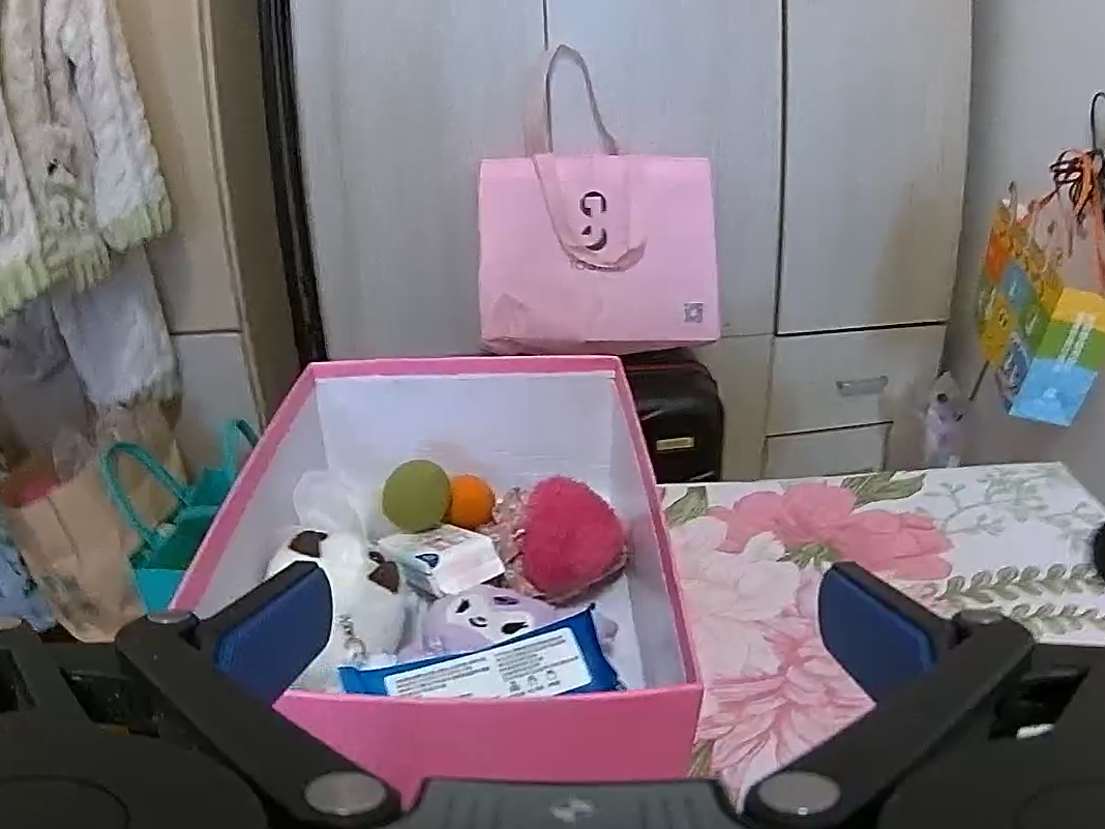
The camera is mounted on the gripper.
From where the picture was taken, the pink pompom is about 41 centimetres away.
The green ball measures 4 centimetres across.
